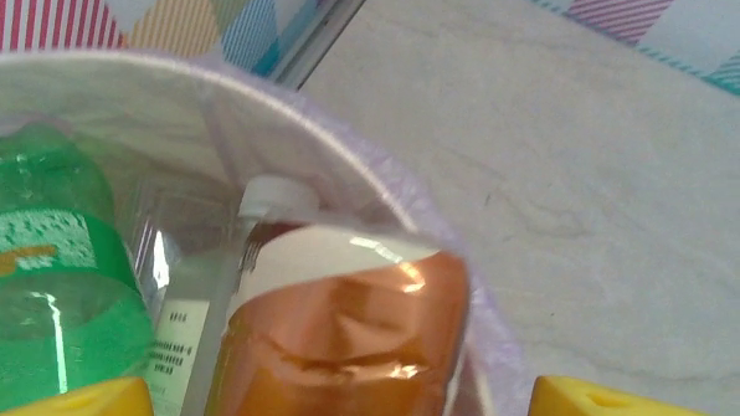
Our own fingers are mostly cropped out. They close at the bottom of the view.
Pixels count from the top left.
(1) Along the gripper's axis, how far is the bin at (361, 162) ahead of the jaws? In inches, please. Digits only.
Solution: 3.1
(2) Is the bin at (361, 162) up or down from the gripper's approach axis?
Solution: up
